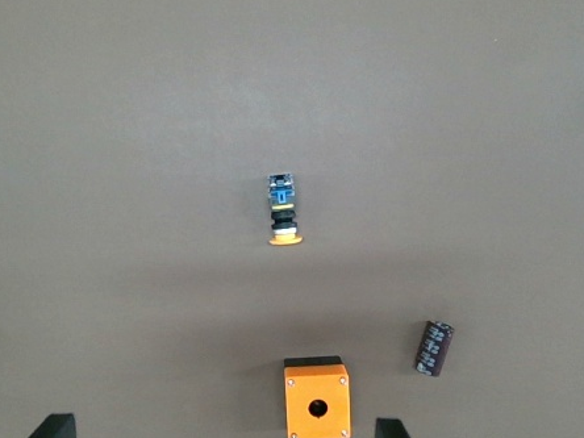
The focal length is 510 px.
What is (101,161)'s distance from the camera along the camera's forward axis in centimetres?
59.9

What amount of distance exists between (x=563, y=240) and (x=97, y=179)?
565mm

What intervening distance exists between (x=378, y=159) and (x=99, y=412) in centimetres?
46.9

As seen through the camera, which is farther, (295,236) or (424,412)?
(424,412)

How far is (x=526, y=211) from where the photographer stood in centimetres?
62.5

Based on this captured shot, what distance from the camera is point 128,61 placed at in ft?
1.94

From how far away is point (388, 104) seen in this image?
608mm

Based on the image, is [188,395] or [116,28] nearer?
[116,28]

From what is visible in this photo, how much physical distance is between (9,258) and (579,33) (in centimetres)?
72.5

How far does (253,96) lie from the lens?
23.64 inches

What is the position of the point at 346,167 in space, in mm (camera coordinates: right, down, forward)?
(64, -60, 612)

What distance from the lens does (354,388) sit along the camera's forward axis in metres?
0.63

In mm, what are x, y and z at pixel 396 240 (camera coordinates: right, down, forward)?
(125, 26, 621)

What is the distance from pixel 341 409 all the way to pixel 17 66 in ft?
1.80

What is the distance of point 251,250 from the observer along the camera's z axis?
0.61 m

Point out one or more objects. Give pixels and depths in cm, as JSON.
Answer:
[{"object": "yellow-capped button", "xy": [284, 211], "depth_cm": 58.1}]

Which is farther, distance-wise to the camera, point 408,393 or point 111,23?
point 408,393

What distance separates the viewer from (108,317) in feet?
2.01
